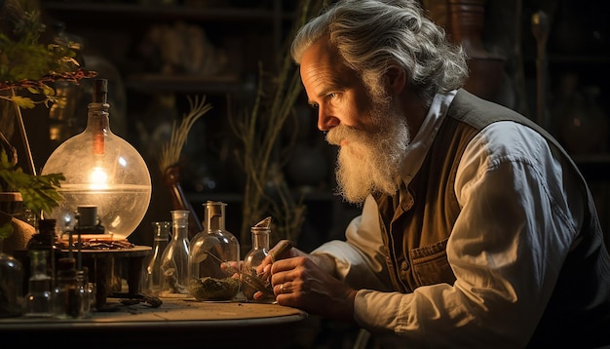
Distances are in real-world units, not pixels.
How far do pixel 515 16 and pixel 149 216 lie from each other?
2.12 metres

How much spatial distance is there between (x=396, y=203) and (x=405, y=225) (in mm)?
78

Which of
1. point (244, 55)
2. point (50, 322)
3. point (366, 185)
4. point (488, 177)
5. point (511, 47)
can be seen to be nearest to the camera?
point (50, 322)

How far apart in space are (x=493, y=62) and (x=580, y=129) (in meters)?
1.19

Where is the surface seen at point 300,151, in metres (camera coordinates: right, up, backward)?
(-0.02, 0.11, -4.89)

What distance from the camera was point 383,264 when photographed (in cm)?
268

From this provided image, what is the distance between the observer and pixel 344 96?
2.50 meters

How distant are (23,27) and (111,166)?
0.34m

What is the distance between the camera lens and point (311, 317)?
3957mm

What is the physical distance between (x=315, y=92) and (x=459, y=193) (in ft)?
1.51

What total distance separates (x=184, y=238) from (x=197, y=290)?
0.17m

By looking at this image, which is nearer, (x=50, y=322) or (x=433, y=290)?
(x=50, y=322)

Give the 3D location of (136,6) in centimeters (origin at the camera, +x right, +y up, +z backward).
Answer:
(-80, 80, -477)

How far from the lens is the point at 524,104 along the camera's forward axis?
4.42 metres

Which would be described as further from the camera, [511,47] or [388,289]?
[511,47]

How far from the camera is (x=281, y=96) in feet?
14.1

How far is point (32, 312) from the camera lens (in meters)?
1.84

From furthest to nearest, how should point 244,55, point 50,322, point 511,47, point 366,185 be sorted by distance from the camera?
point 244,55, point 511,47, point 366,185, point 50,322

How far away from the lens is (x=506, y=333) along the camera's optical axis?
2117 mm

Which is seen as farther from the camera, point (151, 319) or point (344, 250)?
point (344, 250)

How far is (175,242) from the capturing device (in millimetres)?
2326

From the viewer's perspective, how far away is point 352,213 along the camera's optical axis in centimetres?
488

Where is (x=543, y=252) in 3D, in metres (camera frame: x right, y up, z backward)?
(0.51, -0.17, -2.15)
